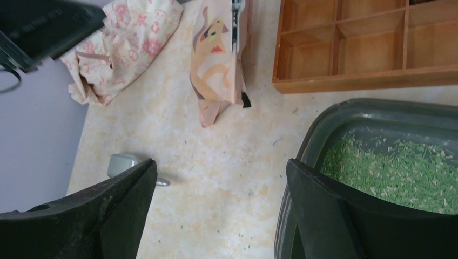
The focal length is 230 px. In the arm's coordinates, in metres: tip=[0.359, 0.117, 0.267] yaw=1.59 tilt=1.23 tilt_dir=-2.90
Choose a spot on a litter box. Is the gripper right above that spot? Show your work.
Litter box: at (417, 122)
Going straight down, the gripper lands at: (313, 186)
Gap right in the picture ~ 0.124 m
Gap up in the picture ~ 0.047 m
Picture right, in the arm's axes = (cos(yaw), sin(yaw)) = (cos(1.59), sin(1.59)) = (-0.019, 1.000)
Picture up, in the arm's axes = (-sin(yaw), cos(yaw)) = (-1.000, -0.019)
Move = gap right * picture right + gap up * picture up = 0.124 * (-0.019, 1.000) + 0.047 * (-1.000, -0.019) = (-0.049, 0.123) m
Target = tip + move = (0.359, 0.117) + (-0.049, 0.123) = (0.310, 0.240) m
Length of the move = sqrt((-0.049)**2 + 0.123**2) = 0.132 m
Lined up (within 0.02 m)? 0.132 >= 0.02, so no
